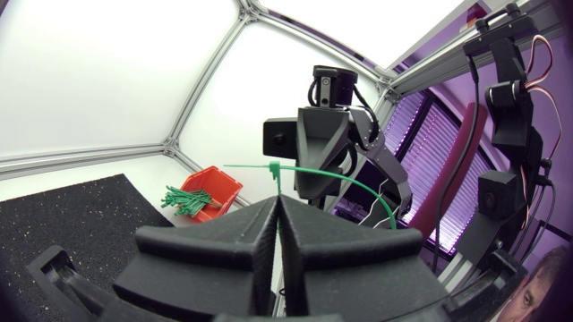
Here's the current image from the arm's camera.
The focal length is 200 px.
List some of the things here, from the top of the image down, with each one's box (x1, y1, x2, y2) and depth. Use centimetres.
purple window blind: [385, 93, 490, 254]; 225.0 cm
orange plastic bin: [181, 166, 243, 223]; 74.0 cm

